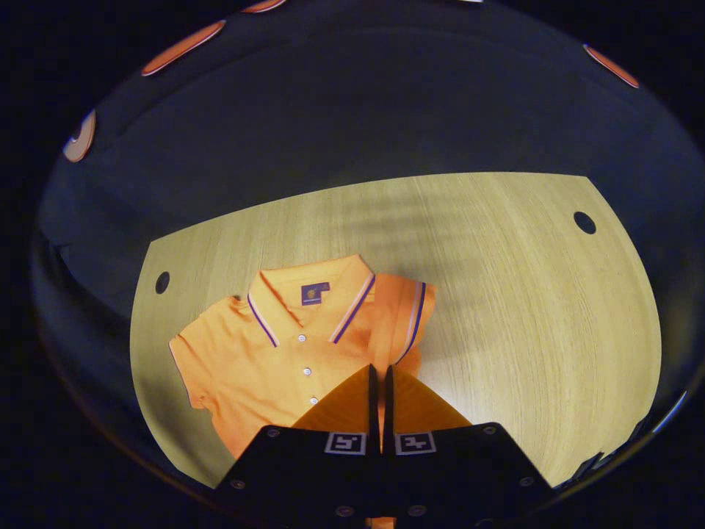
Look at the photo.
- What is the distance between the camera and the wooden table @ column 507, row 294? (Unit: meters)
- 0.256 m
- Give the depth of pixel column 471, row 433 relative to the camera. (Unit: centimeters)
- 5.6 cm
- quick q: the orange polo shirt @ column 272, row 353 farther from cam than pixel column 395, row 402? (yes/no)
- Yes
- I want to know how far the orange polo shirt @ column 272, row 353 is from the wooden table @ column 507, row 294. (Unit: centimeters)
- 31.7 cm
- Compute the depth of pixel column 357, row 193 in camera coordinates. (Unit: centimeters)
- 38.6 cm
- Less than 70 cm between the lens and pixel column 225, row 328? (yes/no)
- Yes
